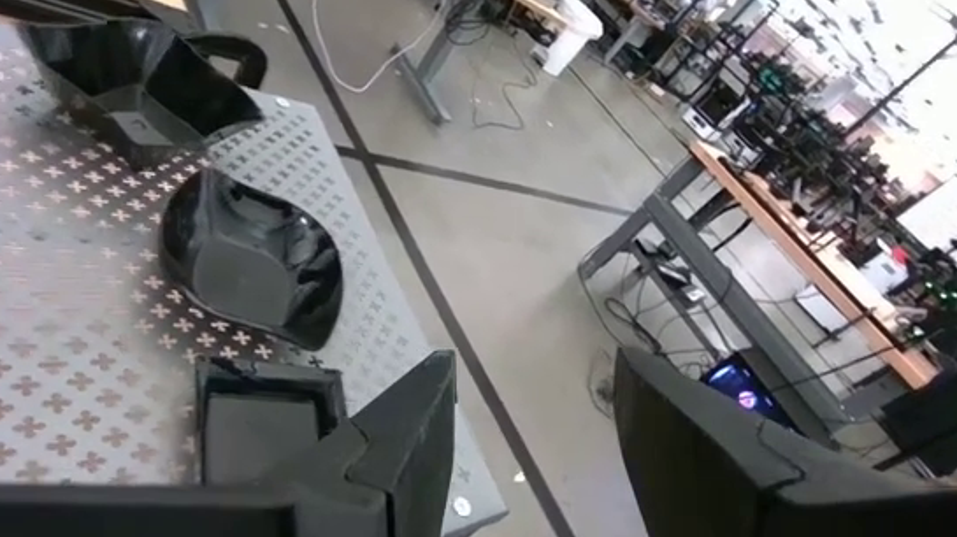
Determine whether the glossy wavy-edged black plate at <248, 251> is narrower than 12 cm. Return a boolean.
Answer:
True
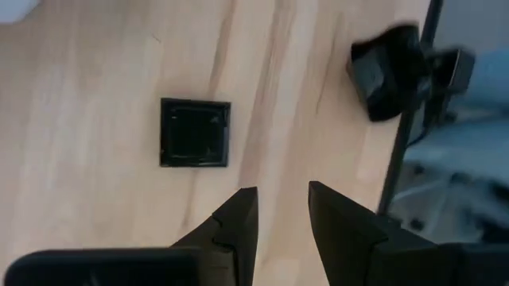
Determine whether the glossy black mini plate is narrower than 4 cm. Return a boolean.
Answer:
False
